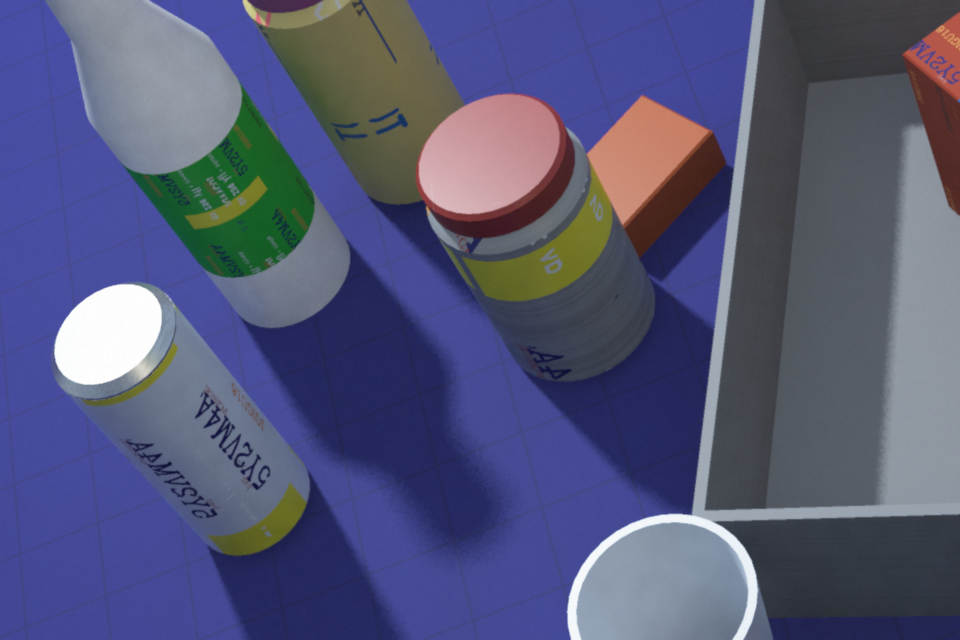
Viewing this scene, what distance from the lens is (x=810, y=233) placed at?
90.5 cm

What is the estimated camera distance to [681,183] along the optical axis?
36.54 inches

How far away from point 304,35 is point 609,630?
288 mm

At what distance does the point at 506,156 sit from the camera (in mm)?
830

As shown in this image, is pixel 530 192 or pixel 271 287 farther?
pixel 271 287

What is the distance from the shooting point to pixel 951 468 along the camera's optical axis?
0.82m

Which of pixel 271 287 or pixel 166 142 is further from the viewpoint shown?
pixel 271 287

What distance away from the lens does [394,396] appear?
937 millimetres

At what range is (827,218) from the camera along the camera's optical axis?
906mm

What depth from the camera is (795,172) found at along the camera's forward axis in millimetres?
918

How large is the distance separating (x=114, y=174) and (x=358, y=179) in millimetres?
153

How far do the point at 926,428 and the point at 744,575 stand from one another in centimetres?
12.8

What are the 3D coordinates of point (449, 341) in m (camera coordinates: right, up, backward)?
(-0.013, -0.009, -0.944)

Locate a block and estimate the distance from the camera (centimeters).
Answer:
(654, 168), 92.6 centimeters

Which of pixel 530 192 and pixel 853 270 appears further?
pixel 853 270

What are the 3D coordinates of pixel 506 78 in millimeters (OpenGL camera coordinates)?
(12, 113, -1021)

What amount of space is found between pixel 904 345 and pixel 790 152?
0.10 metres

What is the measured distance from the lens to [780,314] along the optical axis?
0.88 m
